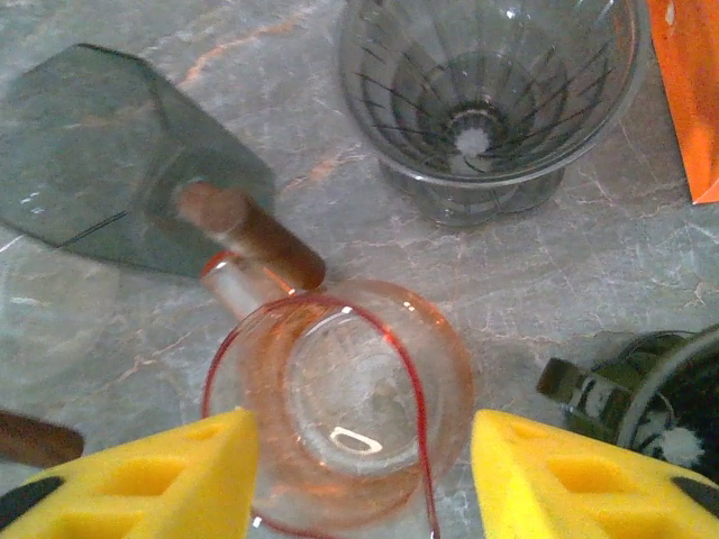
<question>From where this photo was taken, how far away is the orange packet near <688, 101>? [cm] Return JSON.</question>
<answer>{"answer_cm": 19}</answer>
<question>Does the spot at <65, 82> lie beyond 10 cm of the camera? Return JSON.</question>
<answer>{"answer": true}</answer>
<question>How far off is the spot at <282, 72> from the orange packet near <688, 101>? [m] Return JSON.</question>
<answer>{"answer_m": 0.21}</answer>
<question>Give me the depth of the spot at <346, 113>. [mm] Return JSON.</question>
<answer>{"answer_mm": 157}</answer>
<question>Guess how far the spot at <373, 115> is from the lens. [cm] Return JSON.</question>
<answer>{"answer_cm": 17}</answer>
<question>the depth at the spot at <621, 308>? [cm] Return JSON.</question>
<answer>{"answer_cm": 20}</answer>
